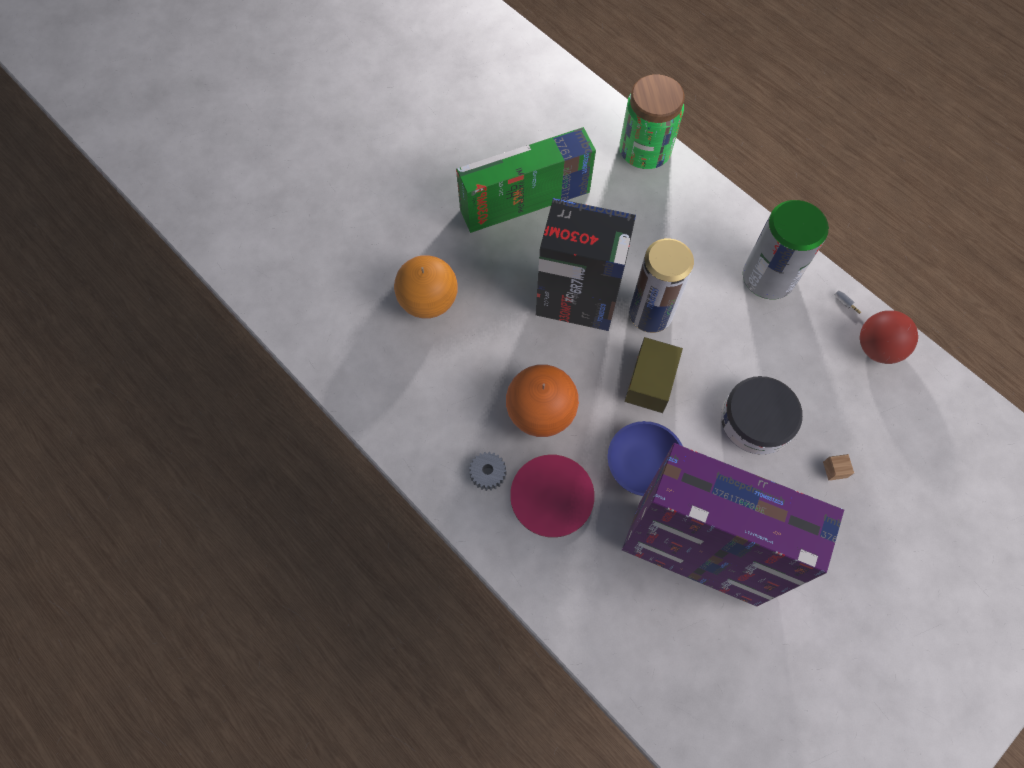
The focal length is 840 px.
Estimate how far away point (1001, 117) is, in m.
2.025
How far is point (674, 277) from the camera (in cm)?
89.0
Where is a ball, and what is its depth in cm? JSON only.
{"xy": [889, 337], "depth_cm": 94.8}
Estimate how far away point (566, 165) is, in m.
1.012
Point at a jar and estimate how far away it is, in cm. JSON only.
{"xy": [651, 121], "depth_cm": 101.4}
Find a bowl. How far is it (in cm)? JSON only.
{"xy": [639, 454], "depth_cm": 95.1}
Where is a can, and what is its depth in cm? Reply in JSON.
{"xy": [761, 415], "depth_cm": 93.6}
